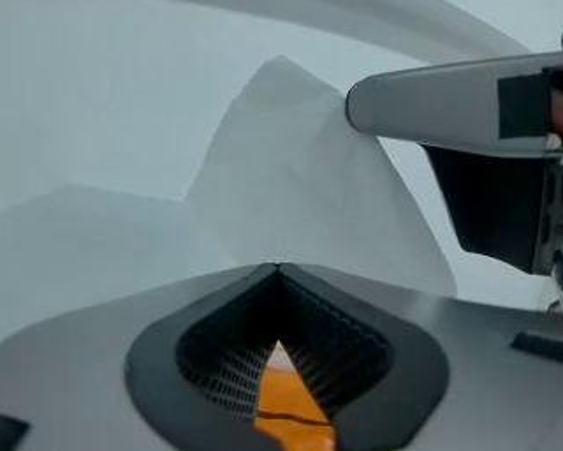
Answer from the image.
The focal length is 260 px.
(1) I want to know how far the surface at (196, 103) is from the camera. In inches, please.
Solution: 25.8 inches
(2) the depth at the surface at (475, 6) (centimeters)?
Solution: 55.8 centimeters
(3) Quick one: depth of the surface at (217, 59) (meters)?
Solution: 0.618 meters
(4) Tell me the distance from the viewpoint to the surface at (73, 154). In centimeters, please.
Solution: 63.4 centimeters
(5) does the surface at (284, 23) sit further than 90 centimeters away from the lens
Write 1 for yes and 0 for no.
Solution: 0
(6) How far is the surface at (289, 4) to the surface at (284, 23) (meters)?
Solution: 0.067 meters
